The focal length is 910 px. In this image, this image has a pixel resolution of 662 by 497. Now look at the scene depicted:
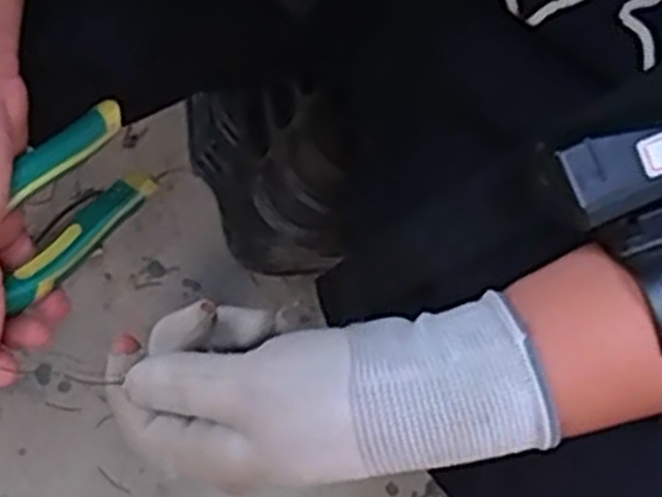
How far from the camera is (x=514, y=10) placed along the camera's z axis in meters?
0.377

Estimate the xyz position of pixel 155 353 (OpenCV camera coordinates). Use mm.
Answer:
(-73, 44, 370)

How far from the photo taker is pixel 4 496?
619mm

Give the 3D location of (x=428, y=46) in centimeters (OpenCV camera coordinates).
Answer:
(3.4, -7.9, 38.8)

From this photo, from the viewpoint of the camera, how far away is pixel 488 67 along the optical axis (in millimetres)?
387

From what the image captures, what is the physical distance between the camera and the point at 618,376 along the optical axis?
1.155 feet

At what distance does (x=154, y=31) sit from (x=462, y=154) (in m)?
0.159

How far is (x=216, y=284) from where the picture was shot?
698 mm

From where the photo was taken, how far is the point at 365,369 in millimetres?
344

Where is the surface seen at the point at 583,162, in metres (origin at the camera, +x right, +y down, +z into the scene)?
(0.082, -0.028, 0.346)

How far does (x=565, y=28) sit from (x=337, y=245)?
0.242 meters

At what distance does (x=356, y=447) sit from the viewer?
13.41 inches

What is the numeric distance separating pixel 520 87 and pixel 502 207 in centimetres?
4.8

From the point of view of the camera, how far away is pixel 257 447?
34.4 centimetres

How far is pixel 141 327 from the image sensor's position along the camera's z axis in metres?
0.682
